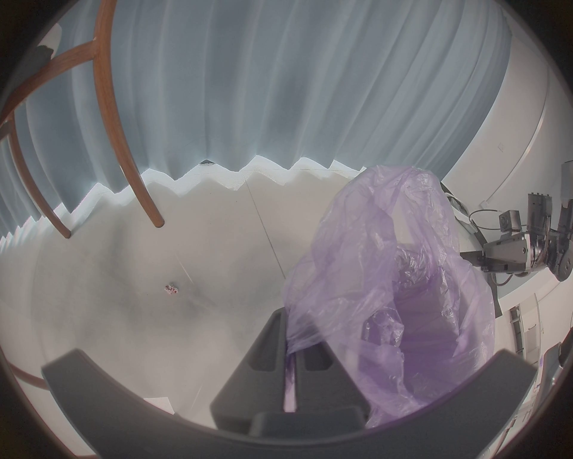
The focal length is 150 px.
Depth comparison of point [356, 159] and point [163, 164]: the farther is point [356, 159].
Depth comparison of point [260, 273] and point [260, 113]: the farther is point [260, 113].
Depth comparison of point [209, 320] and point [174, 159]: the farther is point [174, 159].
